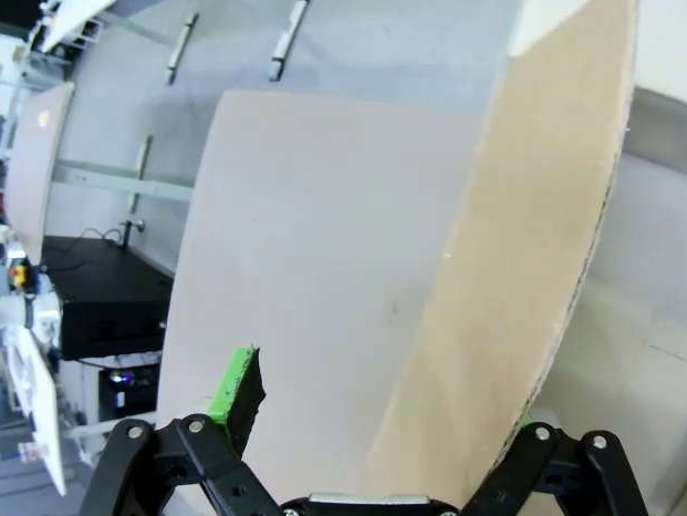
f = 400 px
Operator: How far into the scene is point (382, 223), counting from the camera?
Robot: 34.3 centimeters from the camera.
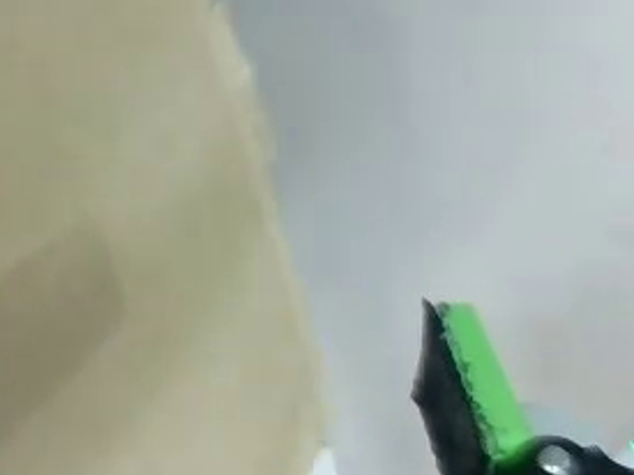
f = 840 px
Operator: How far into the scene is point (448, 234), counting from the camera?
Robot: 38.9 centimeters from the camera.
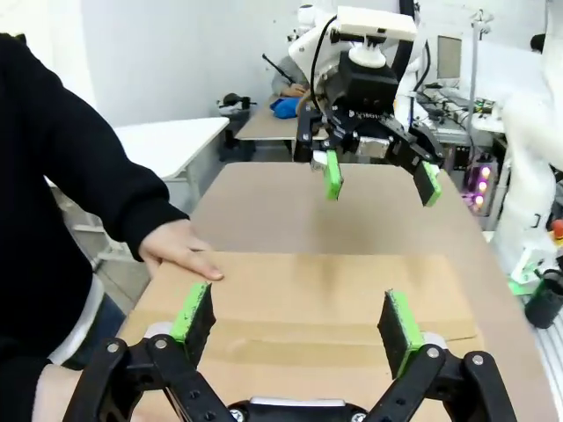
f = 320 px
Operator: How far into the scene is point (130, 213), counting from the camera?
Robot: 37.8 centimeters from the camera.
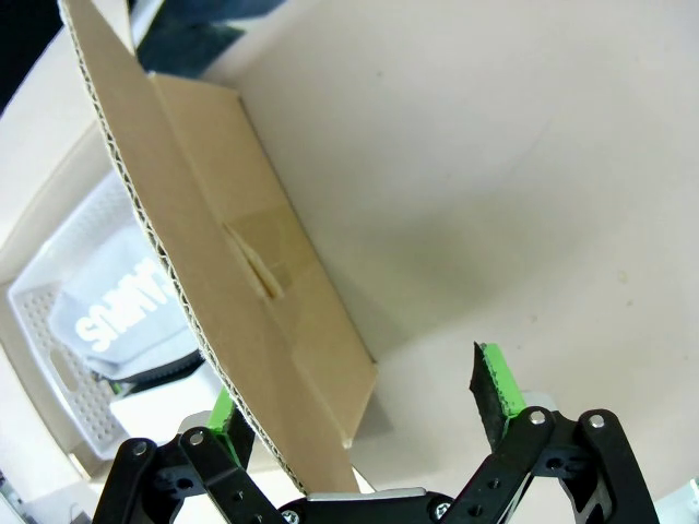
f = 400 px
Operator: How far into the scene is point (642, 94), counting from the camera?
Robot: 20.6 centimeters from the camera.
